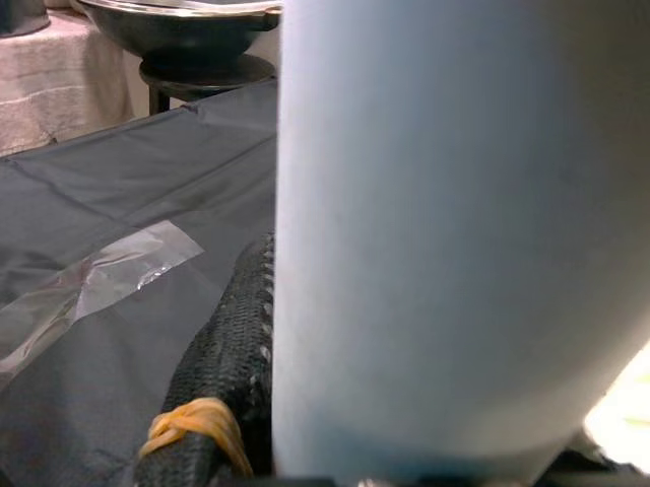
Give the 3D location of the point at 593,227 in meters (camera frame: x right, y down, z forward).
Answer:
(0.030, -0.001, 0.045)

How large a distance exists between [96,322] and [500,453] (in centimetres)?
29.8

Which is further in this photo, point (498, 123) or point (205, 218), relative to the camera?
point (205, 218)

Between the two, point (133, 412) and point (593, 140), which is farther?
point (133, 412)

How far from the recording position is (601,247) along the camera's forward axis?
47mm

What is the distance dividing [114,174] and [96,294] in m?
0.190

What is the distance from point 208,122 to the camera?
0.591m

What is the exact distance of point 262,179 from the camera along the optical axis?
47.7cm

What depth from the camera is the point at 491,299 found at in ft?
0.162

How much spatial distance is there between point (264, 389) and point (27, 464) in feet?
0.752

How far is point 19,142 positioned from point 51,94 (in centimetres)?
11.4

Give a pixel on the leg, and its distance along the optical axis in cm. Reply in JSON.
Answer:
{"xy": [437, 233], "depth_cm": 4.8}

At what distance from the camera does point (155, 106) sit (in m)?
0.817

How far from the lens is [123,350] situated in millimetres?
275

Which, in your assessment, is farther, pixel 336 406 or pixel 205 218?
pixel 205 218

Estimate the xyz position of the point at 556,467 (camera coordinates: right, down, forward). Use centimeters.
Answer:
(3.8, 3.7, 6.6)

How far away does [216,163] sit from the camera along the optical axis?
1.622 feet

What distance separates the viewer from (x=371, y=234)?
0.051 metres
